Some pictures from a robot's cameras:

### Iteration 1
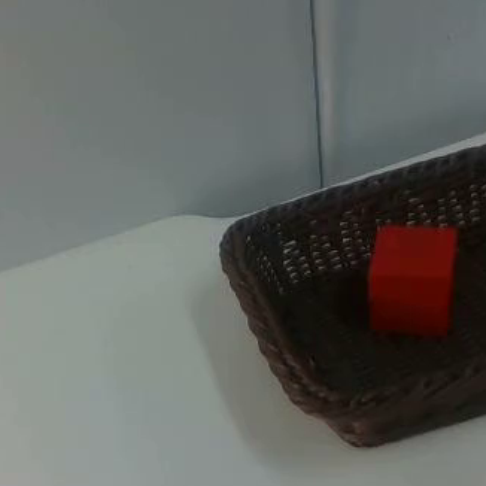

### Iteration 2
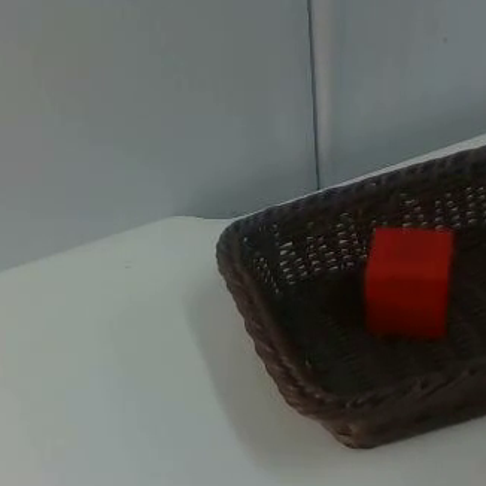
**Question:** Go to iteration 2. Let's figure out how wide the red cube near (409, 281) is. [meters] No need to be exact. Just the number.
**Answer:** 0.05

